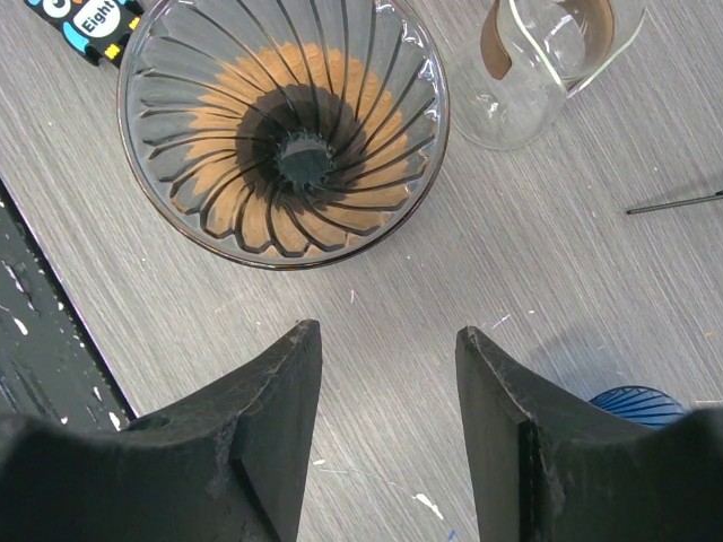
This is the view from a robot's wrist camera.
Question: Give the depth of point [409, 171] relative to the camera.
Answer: around 17.8cm

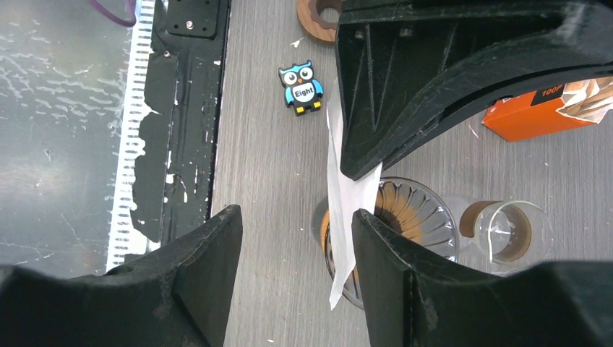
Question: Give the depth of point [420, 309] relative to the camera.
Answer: around 6.6cm

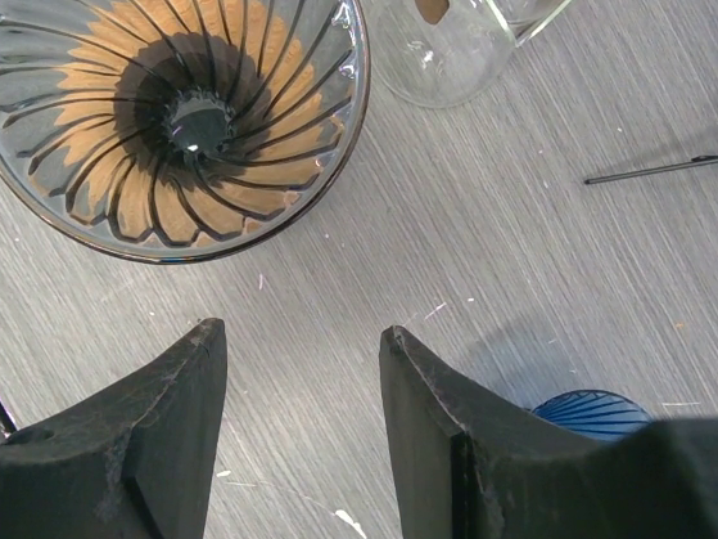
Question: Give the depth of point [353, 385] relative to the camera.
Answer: around 36.0cm

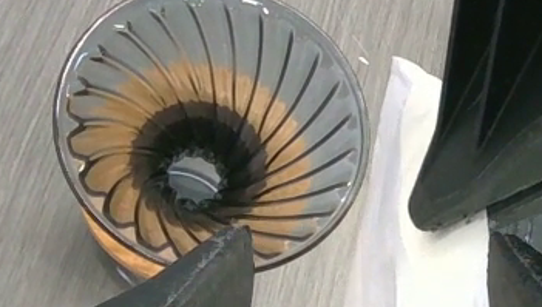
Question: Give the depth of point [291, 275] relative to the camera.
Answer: around 43.5cm

